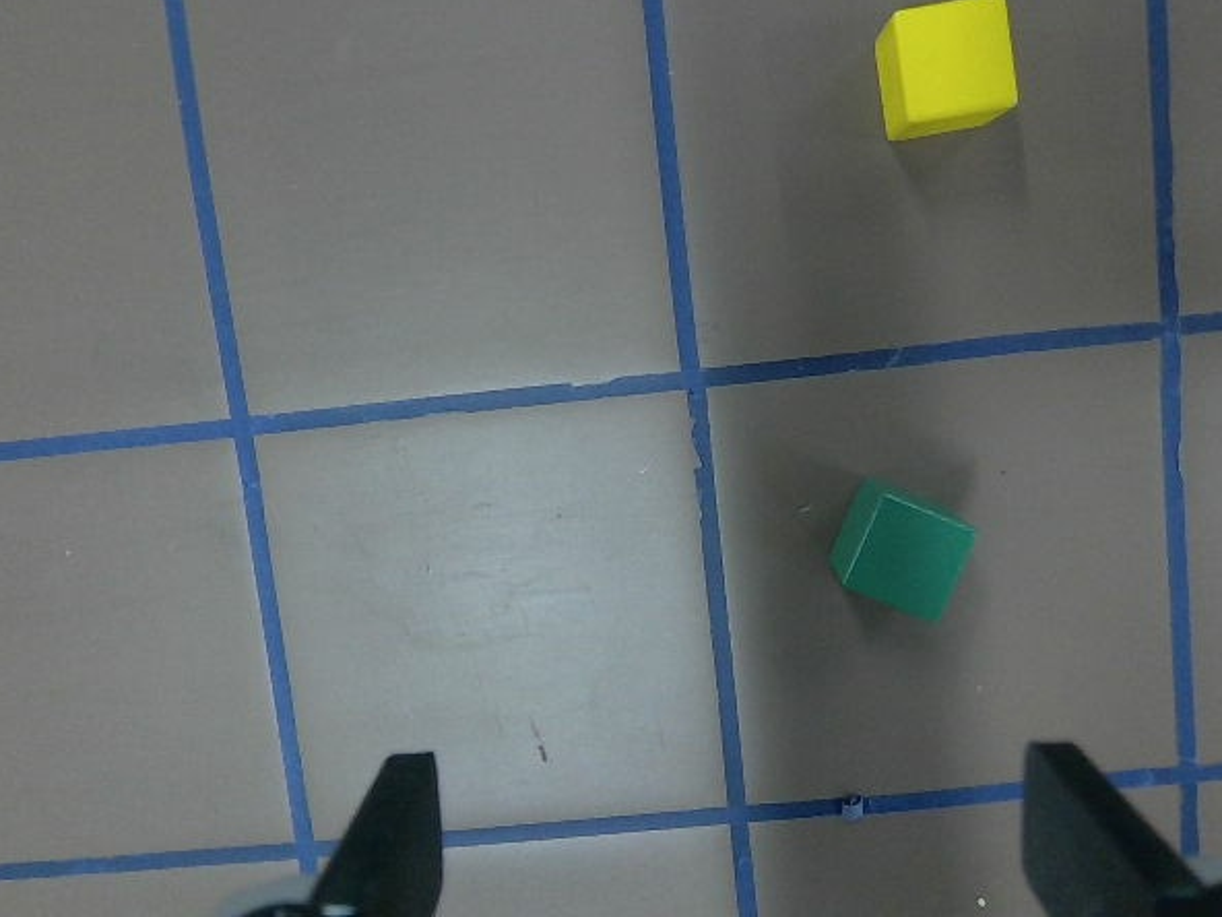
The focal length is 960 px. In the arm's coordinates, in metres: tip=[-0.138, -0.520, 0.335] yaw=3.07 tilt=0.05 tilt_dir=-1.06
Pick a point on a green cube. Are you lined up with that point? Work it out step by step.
Green cube: pixel (903, 550)
Spot straight below the gripper: (697, 488)
Gap right in the picture ≈ 0.095 m
Gap up in the picture ≈ -0.023 m
Picture right, in the arm's axes = (cos(yaw), sin(yaw)) = (cos(3.07), sin(3.07)) = (-0.997, 0.072)
Picture up, in the arm's axes = (-sin(yaw), cos(yaw)) = (-0.072, -0.997)
Move = gap right × picture right + gap up × picture up = 0.095 × (-0.997, 0.072) + (-0.023) × (-0.072, -0.997) = (-0.093, 0.030) m
Target = tip + move = (-0.138, -0.520) + (-0.093, 0.030) = (-0.231, -0.490) m
Length of the move = √((-0.093)² + 0.030²) = 0.098 m
Lined up (within 0.02 m)? 0.098 ≥ 0.02, so no
